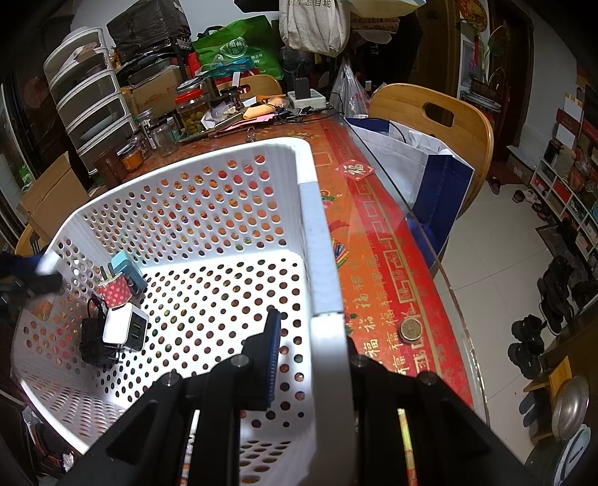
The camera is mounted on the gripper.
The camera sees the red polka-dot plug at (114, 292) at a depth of 193 mm.
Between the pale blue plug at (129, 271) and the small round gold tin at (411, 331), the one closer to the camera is the small round gold tin.
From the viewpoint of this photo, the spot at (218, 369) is 75 mm away.
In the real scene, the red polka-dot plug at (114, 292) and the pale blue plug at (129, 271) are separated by 35 mm, point to point.
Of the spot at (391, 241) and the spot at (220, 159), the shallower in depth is the spot at (220, 159).
